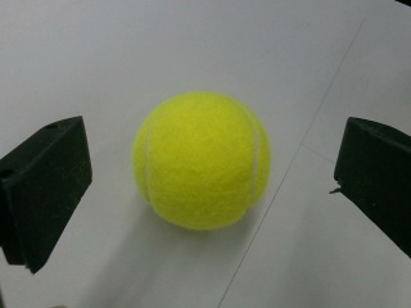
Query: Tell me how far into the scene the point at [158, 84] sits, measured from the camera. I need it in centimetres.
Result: Roughly 20.2cm from the viewpoint.
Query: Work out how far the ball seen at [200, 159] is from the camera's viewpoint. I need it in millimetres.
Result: 105mm.
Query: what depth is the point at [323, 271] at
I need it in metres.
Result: Maybe 0.151m.
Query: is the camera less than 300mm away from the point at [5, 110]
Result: yes
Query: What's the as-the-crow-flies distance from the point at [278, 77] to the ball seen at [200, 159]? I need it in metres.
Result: ~0.150m
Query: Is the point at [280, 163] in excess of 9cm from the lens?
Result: yes
